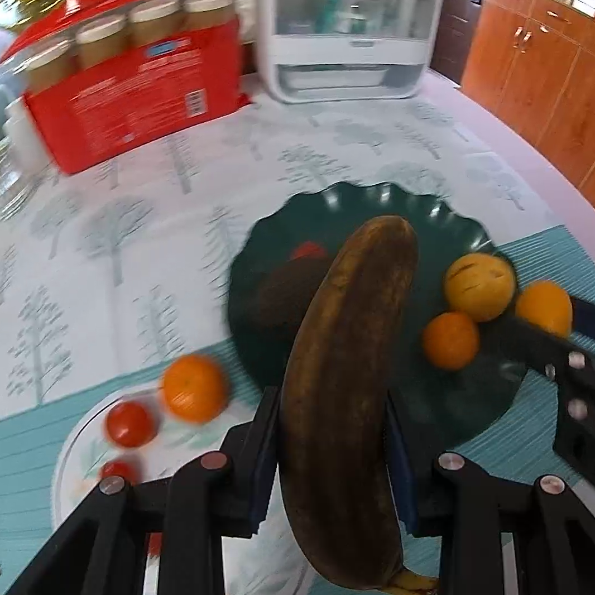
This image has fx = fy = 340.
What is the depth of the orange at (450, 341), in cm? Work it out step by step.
Real size ≈ 4.0 cm
Endpoints: (450, 312), (450, 370)
Apparent size = 370 - 312 = 58 px
Depth = focal length · real size / apparent size = 340 · 4.0 / 58 = 23.4 cm
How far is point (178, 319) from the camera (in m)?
0.254
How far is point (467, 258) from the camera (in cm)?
23.7
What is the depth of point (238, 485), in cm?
7.0
